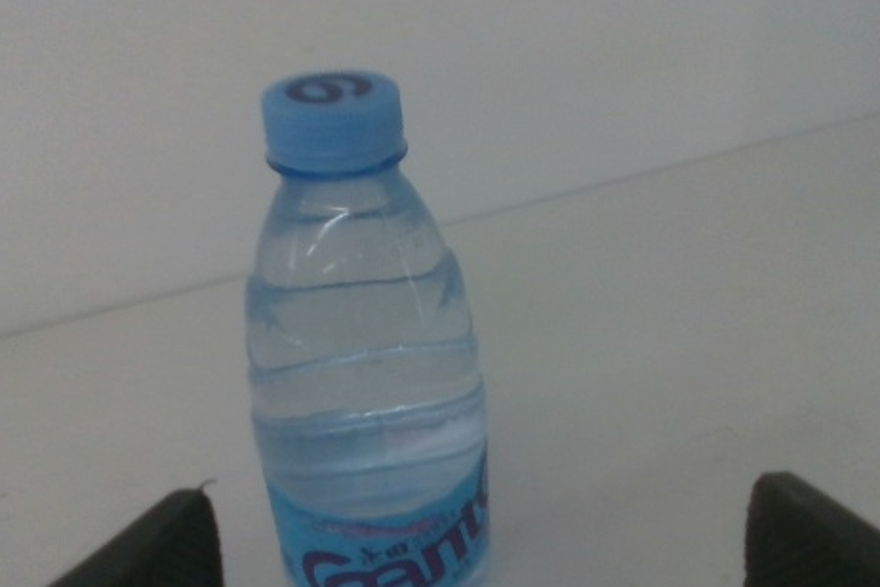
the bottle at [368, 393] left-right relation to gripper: left
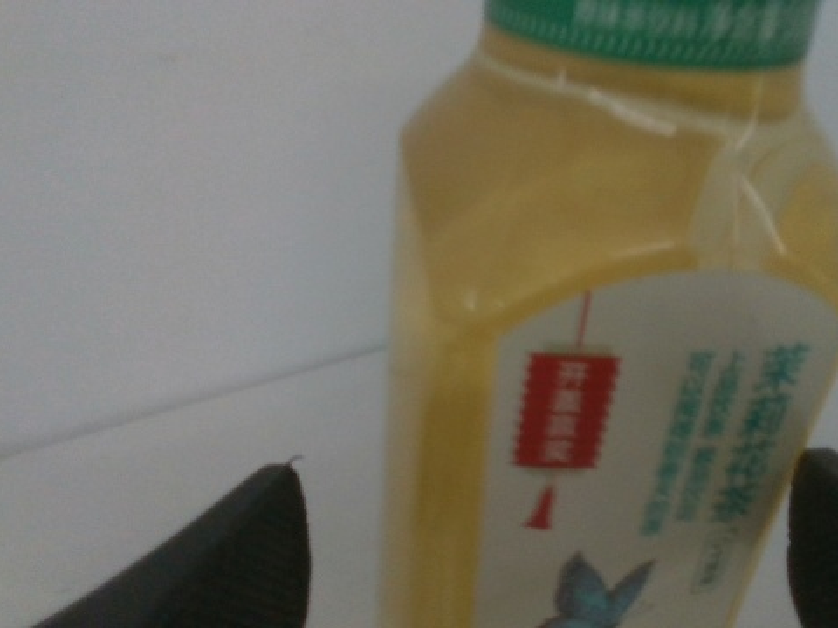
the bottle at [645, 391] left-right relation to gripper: right
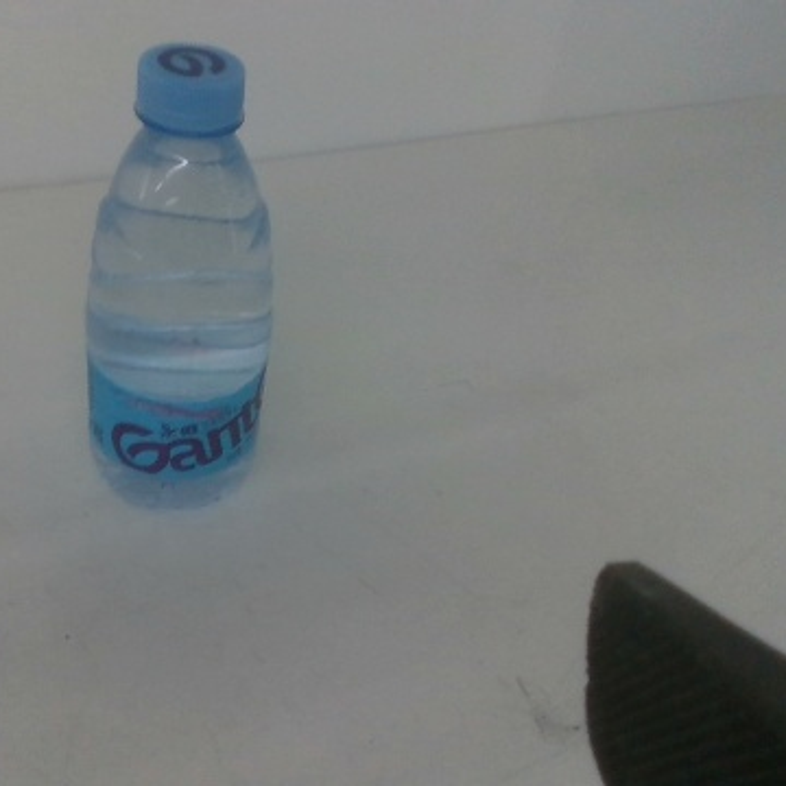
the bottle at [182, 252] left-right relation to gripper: left
